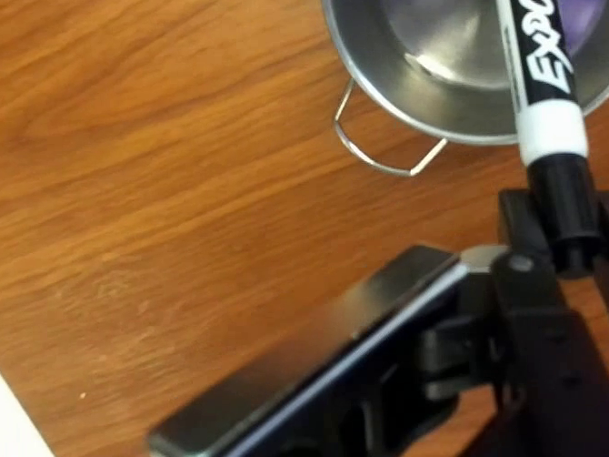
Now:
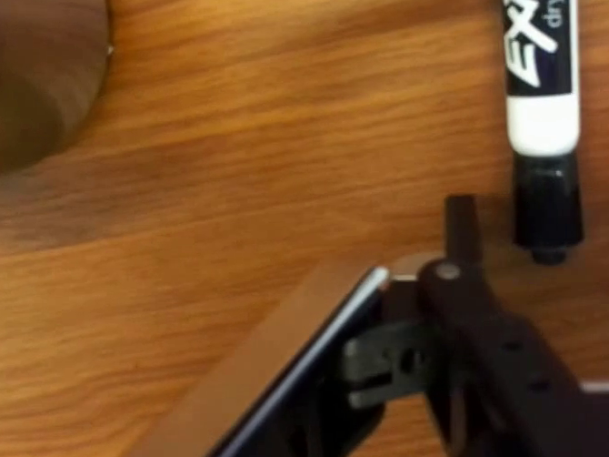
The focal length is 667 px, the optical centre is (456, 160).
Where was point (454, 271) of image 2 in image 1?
on the gripper
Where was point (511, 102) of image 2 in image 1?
moved
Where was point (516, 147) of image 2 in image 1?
moved
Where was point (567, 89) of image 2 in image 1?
moved
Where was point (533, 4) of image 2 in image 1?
moved
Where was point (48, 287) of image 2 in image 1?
hidden
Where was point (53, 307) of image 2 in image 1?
hidden
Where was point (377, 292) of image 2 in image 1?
on the gripper
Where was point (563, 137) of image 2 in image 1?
moved
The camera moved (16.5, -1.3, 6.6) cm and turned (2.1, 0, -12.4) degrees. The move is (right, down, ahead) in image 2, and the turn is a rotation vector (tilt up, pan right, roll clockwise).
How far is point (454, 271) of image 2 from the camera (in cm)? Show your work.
Same point in image 1: it moves with the camera, so can't triangulate
Estimated depth ≈ 12.9 cm
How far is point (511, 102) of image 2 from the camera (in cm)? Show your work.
Same point in image 1: it moved, so can't triangulate
Estimated depth ≈ 16.9 cm
